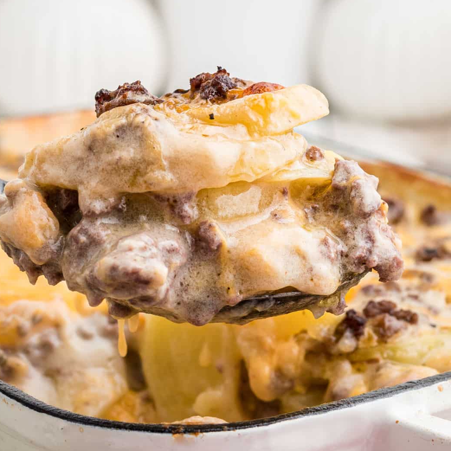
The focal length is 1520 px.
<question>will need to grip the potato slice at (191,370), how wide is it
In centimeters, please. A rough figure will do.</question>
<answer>I'd say 4 centimeters.</answer>
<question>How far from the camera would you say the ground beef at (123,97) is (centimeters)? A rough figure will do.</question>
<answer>Somewhere near 44 centimeters.</answer>
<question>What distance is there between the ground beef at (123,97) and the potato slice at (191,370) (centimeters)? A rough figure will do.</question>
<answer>Roughly 10 centimeters.</answer>
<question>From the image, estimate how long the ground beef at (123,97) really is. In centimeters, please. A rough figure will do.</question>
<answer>It measures roughly 2 centimeters.</answer>
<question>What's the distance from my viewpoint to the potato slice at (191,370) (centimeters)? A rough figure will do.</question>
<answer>Around 49 centimeters.</answer>
